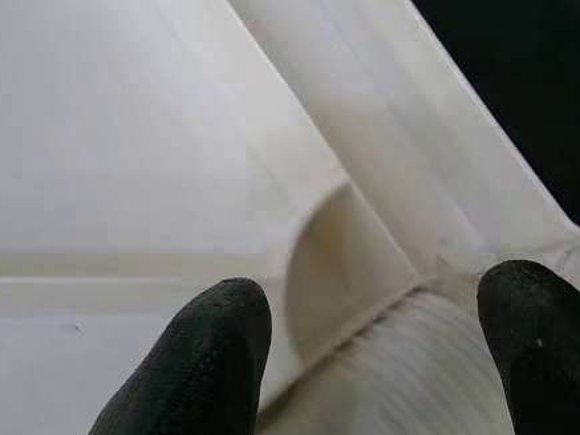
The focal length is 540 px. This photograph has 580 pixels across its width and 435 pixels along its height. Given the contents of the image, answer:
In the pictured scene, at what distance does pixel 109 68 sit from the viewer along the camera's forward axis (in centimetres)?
15.0

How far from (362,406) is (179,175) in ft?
0.244

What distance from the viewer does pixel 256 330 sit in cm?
9.1

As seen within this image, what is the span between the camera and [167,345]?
0.250 feet

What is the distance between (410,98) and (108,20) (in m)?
0.088

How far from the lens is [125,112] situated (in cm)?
14.7

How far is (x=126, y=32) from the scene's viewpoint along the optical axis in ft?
0.506

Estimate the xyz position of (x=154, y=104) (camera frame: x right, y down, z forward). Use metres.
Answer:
(-0.037, -0.031, 0.150)

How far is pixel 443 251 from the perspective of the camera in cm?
14.6

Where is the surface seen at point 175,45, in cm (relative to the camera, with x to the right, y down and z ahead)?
(-3.2, -4.9, 15.7)

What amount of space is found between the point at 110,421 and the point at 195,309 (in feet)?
0.074

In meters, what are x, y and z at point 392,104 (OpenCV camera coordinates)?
(0.030, -0.034, 0.157)

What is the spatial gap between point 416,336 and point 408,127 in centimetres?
6.3

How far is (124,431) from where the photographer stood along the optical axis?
0.064m

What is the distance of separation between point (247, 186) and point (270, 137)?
0.017 meters

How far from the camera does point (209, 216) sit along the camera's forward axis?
0.141m

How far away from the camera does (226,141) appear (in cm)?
15.2

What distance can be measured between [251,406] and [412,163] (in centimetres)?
9.2
